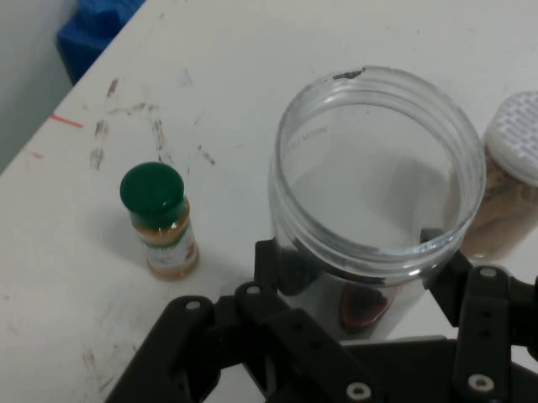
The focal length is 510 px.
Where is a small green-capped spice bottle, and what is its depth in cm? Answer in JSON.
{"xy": [152, 188], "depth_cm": 29.5}
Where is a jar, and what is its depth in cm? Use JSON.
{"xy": [507, 216], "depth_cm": 33.5}
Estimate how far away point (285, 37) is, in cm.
51.4
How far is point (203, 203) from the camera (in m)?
0.407
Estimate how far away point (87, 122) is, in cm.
44.7
